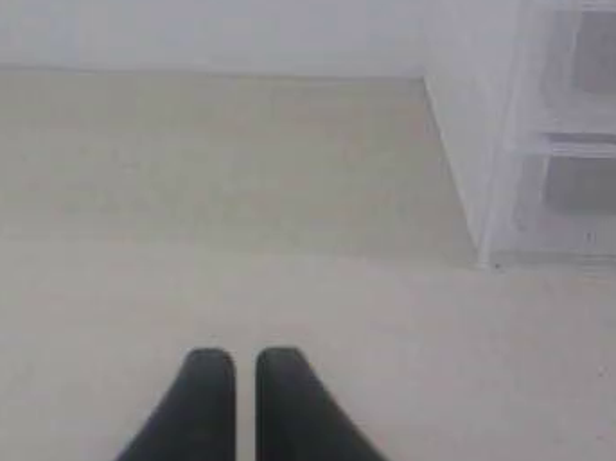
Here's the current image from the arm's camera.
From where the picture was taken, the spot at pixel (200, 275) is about 462 millimetres away.
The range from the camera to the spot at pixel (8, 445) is 356 millimetres.
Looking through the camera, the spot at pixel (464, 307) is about 450 millimetres away.
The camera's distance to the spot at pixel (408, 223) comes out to 515 millimetres.
